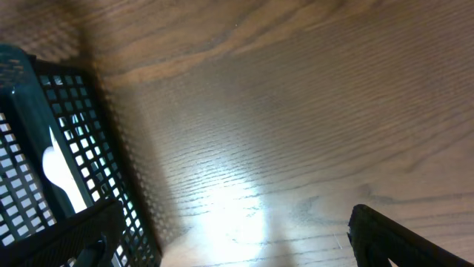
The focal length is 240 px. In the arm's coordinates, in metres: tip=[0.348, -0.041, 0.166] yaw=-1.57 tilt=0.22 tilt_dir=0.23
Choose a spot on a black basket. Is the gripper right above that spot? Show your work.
Black basket: at (49, 103)
Where the gripper would land: (243, 130)
Offset right in the image: about -0.153 m
Offset up in the image: about 0.036 m
Image right, in the arm's axes = (cos(yaw), sin(yaw)) = (cos(-1.57), sin(-1.57)) = (0.001, -1.000)
Image up, in the arm's axes = (-sin(yaw), cos(yaw)) = (1.000, 0.001)
Move = offset right * image right + offset up * image up = -0.153 * (0.001, -1.000) + 0.036 * (1.000, 0.001) = (0.036, 0.153) m
Target = tip + move = (0.348, -0.041) + (0.036, 0.153) = (0.384, 0.112) m
Length of the move = sqrt(0.036^2 + 0.153^2) = 0.157 m
Lined up (within 0.02 m)? 0.157 >= 0.02, so no
